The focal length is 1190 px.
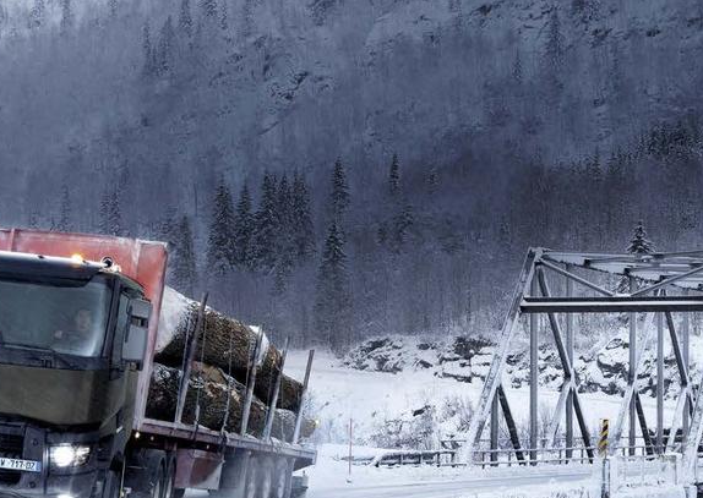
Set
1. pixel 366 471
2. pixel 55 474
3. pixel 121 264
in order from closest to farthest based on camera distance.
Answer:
pixel 55 474
pixel 121 264
pixel 366 471

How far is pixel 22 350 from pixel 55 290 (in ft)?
2.39

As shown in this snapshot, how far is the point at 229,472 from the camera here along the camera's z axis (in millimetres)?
18738

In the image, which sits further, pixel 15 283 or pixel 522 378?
pixel 522 378

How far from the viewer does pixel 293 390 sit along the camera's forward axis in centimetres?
2308

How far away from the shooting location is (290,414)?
22784 millimetres

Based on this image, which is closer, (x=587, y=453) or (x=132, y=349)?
(x=132, y=349)

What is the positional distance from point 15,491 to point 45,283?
2153mm

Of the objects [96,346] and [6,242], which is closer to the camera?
[96,346]

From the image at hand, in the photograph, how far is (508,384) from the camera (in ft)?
252

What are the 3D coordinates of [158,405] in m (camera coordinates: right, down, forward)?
(-2.47, 2.01, 15.19)

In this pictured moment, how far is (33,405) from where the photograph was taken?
11973mm

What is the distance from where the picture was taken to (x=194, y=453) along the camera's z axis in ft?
54.7

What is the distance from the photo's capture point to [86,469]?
12.2 meters

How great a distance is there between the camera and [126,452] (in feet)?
46.7

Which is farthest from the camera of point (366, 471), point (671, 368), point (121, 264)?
point (671, 368)

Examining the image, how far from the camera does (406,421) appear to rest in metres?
66.3

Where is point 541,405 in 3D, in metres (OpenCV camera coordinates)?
(10.22, 8.41, 63.19)

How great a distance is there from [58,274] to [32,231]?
142 inches

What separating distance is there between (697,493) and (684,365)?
5782 millimetres

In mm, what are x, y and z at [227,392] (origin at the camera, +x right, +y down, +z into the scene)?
(-1889, 2180, 17997)

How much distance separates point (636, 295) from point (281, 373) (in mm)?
14247

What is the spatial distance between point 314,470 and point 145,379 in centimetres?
1824
